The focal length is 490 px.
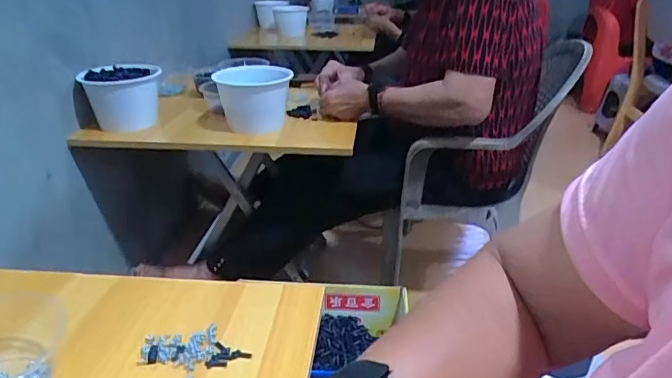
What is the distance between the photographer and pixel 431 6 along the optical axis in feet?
3.310

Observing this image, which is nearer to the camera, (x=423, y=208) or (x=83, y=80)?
(x=83, y=80)

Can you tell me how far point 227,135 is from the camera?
3.307 ft

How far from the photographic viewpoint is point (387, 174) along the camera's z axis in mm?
1166

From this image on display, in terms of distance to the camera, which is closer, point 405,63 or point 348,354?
point 348,354

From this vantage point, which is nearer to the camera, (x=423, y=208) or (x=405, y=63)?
(x=423, y=208)

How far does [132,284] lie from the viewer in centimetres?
57.4

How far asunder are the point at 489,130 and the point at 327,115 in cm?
34.3

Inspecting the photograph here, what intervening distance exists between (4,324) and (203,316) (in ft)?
0.634

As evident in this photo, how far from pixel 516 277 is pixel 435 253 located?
1228 mm

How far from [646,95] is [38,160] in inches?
88.46

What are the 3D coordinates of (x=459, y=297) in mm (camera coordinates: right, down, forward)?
(80, 70, 319)

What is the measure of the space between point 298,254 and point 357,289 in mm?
283

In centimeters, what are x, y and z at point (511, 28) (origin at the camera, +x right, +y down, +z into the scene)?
(33.1, -30.3, 93.0)

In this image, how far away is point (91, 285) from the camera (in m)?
0.561

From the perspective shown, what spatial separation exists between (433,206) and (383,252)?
0.987 ft

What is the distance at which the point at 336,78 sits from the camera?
1.180 metres

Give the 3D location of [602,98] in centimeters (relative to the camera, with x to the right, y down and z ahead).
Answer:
(129.5, -44.1, 240.2)

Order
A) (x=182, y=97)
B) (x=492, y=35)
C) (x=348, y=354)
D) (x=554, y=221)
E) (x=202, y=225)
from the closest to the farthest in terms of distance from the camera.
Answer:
(x=554, y=221) → (x=492, y=35) → (x=348, y=354) → (x=182, y=97) → (x=202, y=225)

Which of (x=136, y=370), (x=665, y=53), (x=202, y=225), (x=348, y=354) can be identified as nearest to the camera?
(x=136, y=370)

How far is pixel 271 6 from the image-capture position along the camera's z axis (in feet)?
6.924

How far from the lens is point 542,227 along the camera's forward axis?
0.311 meters

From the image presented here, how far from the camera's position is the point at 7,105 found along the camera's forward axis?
86.2 centimetres
